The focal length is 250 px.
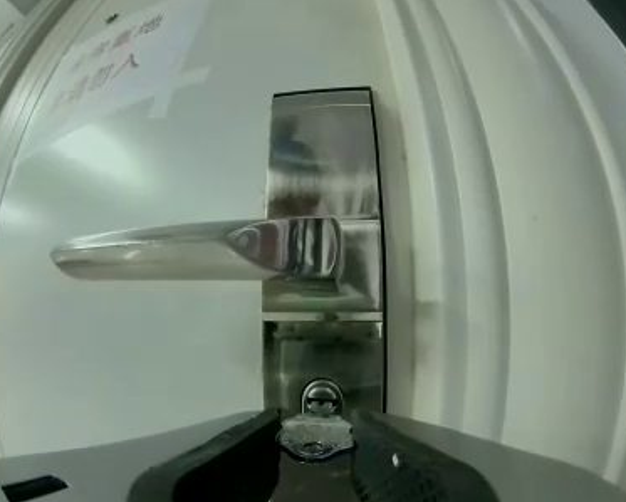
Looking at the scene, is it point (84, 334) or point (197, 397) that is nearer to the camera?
point (197, 397)

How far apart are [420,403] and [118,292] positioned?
205 millimetres

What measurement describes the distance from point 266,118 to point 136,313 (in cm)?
16.0

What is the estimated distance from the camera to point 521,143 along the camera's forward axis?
0.326 feet

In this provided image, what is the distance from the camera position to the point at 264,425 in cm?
8.2

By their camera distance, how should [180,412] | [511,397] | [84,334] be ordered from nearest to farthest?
1. [511,397]
2. [180,412]
3. [84,334]

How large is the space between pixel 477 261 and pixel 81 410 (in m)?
0.293

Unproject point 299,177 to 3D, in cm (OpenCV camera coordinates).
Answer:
(-0.7, -4.2, 14.4)

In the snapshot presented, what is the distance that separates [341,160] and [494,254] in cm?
9.2

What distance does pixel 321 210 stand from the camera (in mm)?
135

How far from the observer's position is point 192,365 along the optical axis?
0.135 m

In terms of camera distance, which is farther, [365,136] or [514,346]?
[365,136]

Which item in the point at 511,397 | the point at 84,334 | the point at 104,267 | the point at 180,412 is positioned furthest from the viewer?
the point at 84,334

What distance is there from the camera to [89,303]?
0.156 meters

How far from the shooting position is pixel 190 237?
83 mm

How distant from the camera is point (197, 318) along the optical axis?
141mm

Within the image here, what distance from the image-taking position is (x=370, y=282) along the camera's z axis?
0.386ft

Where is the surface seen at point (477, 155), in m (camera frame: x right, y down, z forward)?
(0.078, -0.048, 0.108)

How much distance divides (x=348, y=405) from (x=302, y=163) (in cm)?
13.2

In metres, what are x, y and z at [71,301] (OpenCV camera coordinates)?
(-0.202, 0.035, 0.160)

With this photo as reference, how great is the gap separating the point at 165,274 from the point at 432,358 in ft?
0.429

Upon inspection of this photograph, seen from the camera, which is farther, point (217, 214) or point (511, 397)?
point (217, 214)

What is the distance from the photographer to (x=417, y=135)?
132mm
